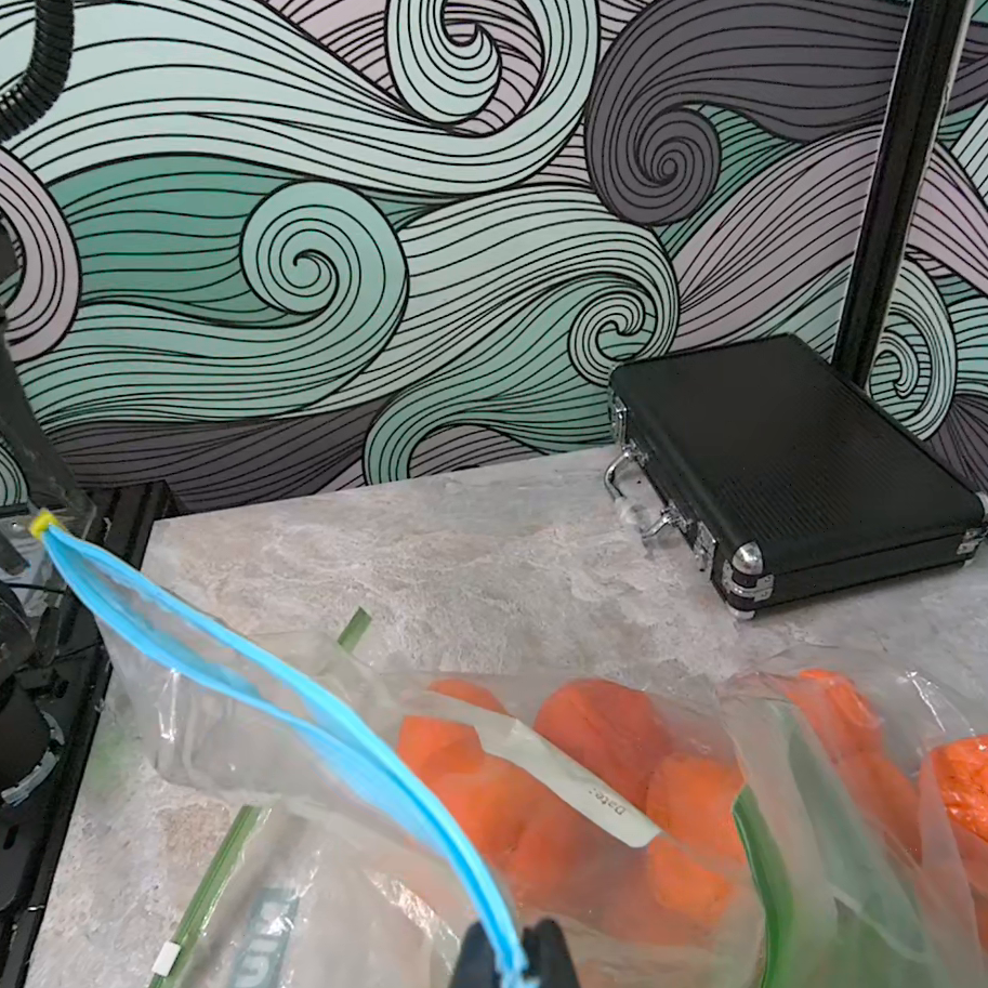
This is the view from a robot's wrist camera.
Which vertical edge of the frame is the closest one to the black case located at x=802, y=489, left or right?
Right.
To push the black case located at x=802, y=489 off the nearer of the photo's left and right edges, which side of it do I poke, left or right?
Left.
